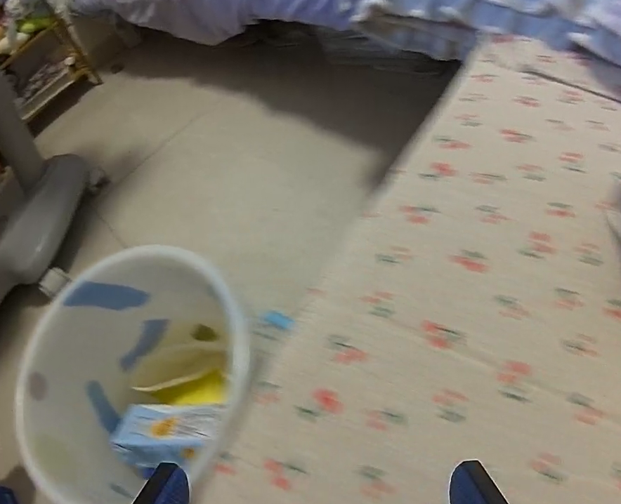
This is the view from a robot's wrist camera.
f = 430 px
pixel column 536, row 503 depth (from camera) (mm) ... 139
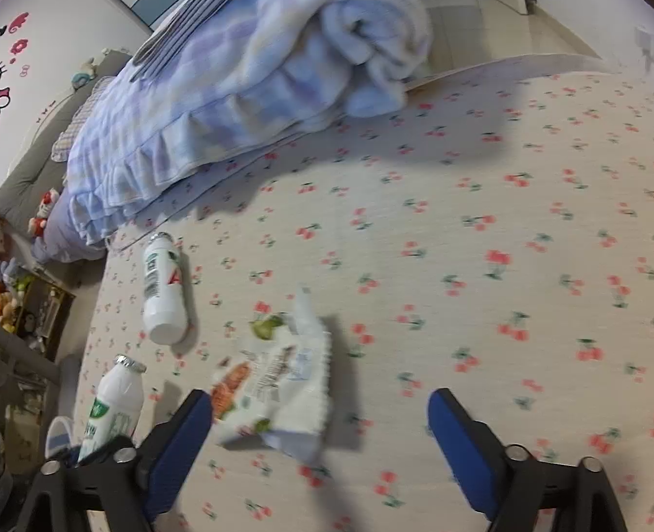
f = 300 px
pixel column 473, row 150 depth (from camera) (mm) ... 183
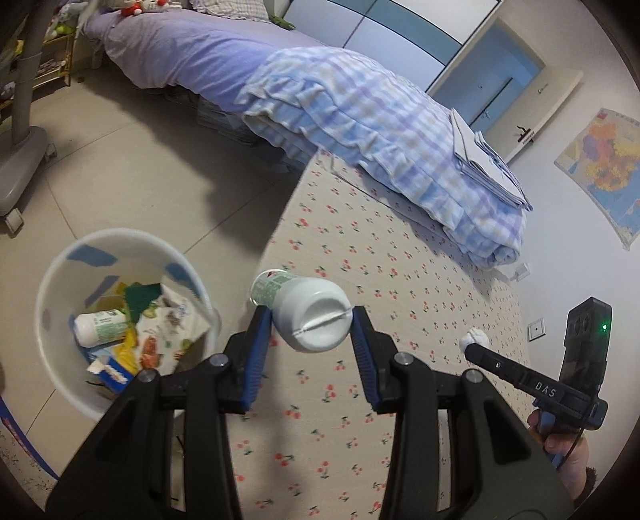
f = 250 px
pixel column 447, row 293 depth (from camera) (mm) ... 389
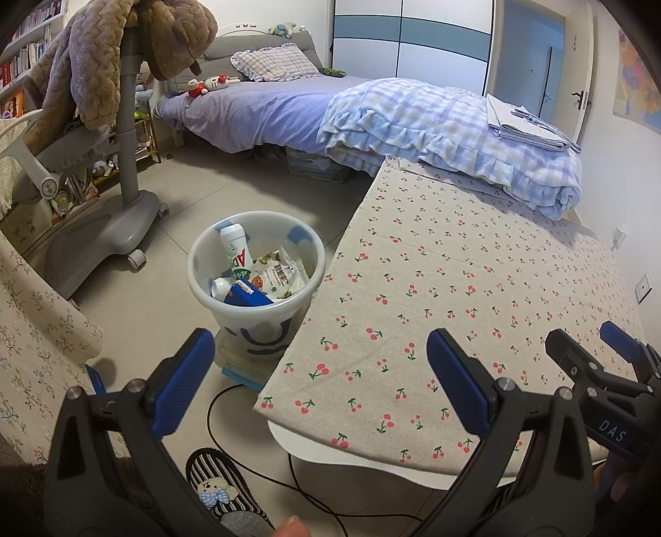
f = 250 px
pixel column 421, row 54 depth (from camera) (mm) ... 1661
